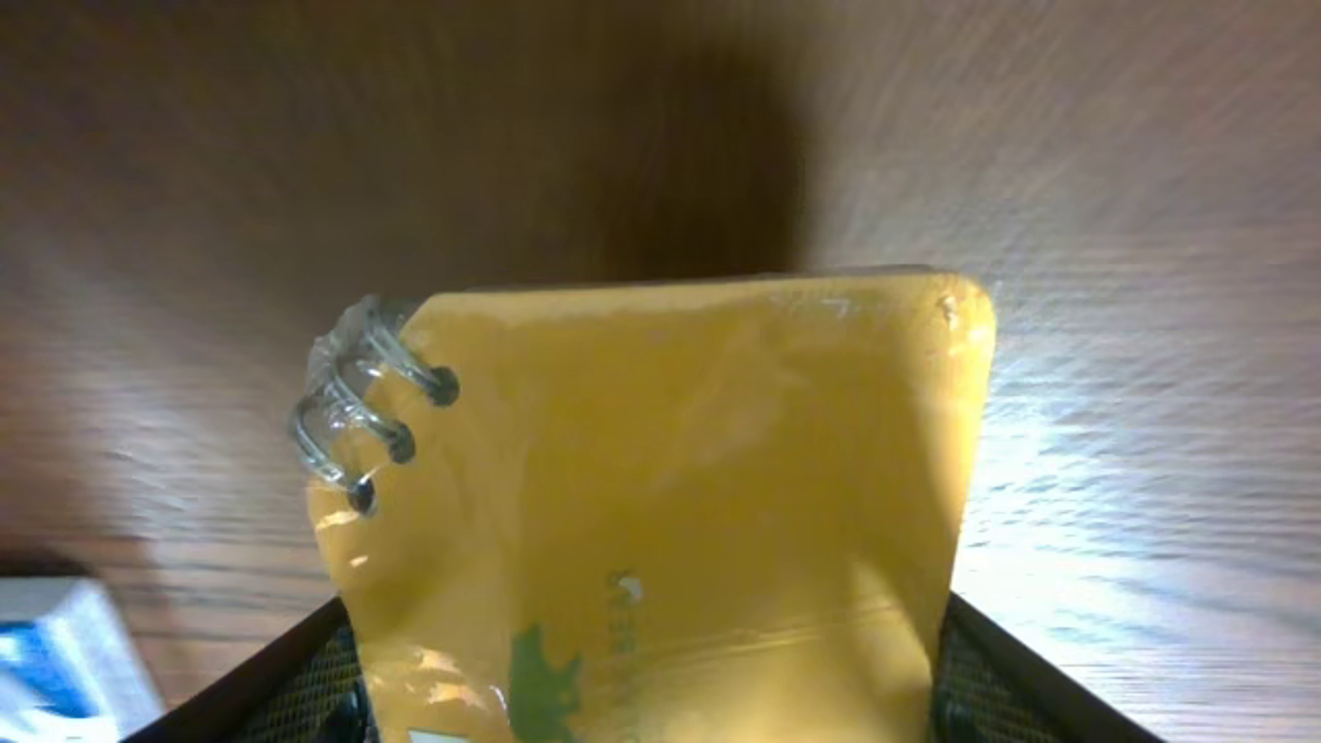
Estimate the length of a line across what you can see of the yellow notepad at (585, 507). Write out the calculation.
Real size: about 7.1 cm
Edges: (310, 507), (960, 507)
Apparent size = 960 - 310 = 650 px
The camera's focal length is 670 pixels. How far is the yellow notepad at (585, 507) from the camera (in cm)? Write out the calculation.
Distance = focal length * real size / apparent size = 670 * 7.1 / 650 = 7.3 cm
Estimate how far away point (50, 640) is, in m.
0.134
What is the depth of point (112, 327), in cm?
11.8
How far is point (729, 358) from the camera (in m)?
0.067
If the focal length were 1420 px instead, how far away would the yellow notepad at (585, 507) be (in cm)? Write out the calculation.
Distance = focal length * real size / apparent size = 1420 * 7.1 / 650 = 15.5 cm
